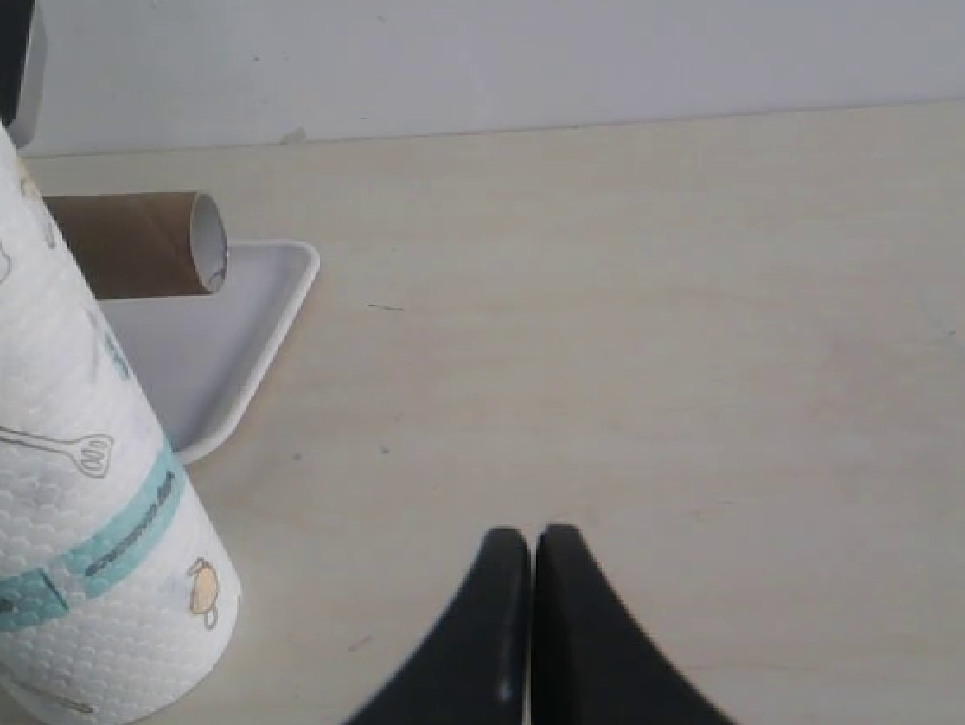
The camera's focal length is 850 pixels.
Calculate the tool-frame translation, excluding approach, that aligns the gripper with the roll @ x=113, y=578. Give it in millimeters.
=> Move 124 mm left and 78 mm down.
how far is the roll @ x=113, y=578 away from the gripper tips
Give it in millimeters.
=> Around 187 mm, I'd say.
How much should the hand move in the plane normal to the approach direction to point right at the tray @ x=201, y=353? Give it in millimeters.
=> The gripper should go 171 mm left and 80 mm down.
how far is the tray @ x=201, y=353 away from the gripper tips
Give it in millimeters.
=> Around 370 mm, I'd say.
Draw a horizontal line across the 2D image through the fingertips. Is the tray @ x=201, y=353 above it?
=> Yes.
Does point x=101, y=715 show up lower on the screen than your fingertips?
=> Yes.
